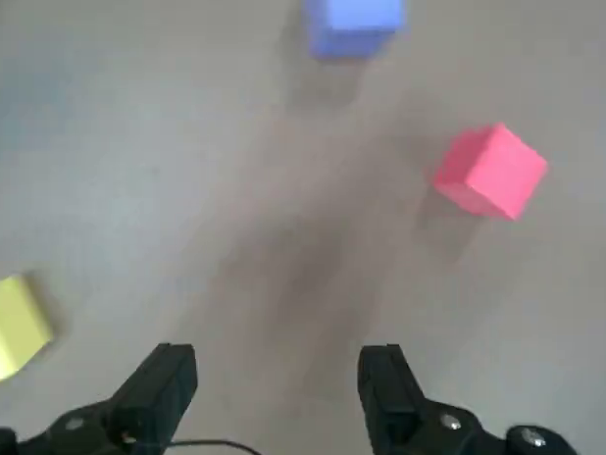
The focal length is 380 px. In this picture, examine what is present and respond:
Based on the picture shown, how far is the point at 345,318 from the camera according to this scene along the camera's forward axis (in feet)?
1.21

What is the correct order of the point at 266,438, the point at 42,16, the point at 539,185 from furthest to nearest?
the point at 539,185 → the point at 266,438 → the point at 42,16

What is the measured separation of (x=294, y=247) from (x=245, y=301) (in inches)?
2.62

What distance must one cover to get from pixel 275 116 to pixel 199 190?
93 millimetres

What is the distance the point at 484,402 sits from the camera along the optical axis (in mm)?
421

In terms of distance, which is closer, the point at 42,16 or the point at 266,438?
the point at 42,16

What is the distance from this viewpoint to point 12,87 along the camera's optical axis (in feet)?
0.94

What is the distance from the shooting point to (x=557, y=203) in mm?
417

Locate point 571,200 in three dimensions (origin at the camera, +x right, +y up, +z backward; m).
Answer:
(0.300, 0.030, -0.421)

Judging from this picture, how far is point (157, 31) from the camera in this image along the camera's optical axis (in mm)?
308

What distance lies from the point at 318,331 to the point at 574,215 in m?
0.32

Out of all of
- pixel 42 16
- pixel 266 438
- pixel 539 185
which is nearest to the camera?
pixel 42 16

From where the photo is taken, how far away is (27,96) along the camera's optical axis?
0.29 meters

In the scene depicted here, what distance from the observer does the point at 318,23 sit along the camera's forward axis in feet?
1.00

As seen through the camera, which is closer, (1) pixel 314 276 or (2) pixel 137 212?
(2) pixel 137 212

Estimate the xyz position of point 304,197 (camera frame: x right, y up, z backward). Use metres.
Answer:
(0.001, 0.027, -0.349)

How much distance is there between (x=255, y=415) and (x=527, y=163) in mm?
340

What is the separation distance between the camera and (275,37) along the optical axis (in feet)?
1.08

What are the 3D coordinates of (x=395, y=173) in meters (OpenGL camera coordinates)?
(0.090, 0.053, -0.368)

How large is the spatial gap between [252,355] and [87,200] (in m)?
0.20

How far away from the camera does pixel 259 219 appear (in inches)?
13.42

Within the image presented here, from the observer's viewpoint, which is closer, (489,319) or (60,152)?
(60,152)

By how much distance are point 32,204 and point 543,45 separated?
0.50 meters
